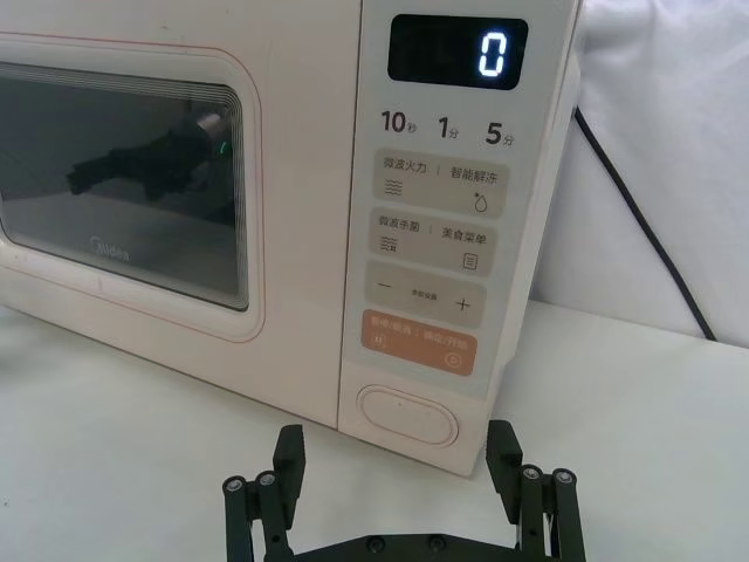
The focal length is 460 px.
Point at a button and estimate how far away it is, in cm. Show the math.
Location: (399, 412)
Opposite edges: (357, 398), (456, 432)
Apparent size = √((456 - 357)² + (432 - 398)²) = 105 px
Physical size ≈ 5.8 cm
Distance from the camera = focal length × physical size / apparent size = 460 × 5.8 / 105 = 25.4 cm
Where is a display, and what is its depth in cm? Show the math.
Location: (435, 49)
Opposite edges: (390, 44), (524, 55)
Apparent size = √((524 - 390)² + (55 - 44)²) = 134 px
Physical size ≈ 5.3 cm
Distance from the camera = focal length × physical size / apparent size = 460 × 5.3 / 134 = 18.2 cm
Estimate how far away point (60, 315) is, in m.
0.361
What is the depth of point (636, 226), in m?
0.449
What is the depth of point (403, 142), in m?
0.198
